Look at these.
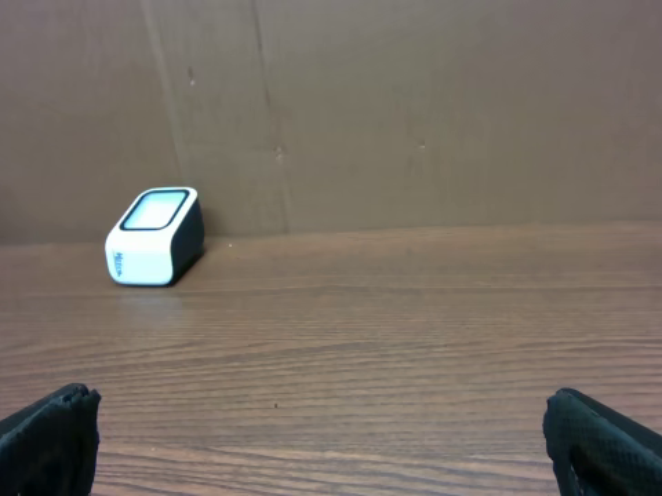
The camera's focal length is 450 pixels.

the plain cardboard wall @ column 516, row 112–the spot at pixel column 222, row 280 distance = 42 cm
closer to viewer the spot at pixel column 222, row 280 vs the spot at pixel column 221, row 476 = the spot at pixel column 221, row 476
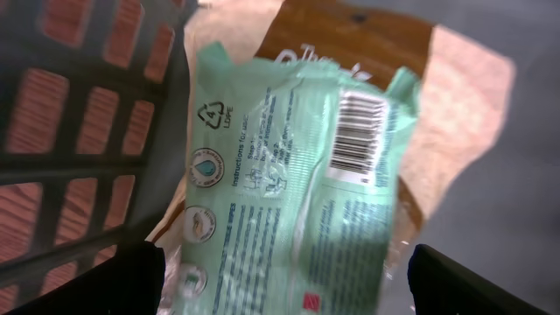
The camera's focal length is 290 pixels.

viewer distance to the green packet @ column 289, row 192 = 10 cm
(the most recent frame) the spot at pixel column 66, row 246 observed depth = 11 cm
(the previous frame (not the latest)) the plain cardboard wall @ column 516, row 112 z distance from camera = 55 cm
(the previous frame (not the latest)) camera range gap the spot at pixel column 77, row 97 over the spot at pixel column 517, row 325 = 21 cm
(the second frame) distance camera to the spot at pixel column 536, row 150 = 14 cm
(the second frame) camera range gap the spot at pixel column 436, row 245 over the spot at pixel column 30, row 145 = 6 cm
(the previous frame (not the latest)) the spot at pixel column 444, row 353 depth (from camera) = 38 cm
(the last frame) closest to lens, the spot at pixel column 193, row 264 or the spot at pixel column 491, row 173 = the spot at pixel column 193, row 264
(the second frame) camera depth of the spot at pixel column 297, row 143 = 9 cm
